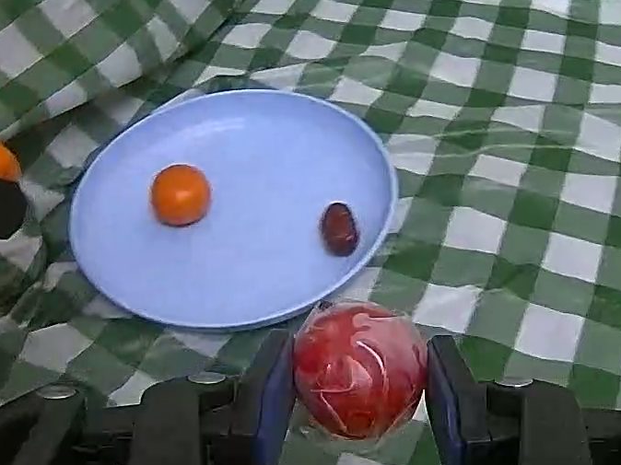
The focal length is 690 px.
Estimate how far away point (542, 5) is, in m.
0.591
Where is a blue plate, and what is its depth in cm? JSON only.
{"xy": [277, 156], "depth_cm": 45.7}
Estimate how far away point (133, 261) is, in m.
0.396
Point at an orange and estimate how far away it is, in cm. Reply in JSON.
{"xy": [181, 189], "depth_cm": 40.9}
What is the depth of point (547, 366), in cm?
34.2
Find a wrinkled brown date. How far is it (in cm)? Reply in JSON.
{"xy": [339, 230], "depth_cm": 39.7}
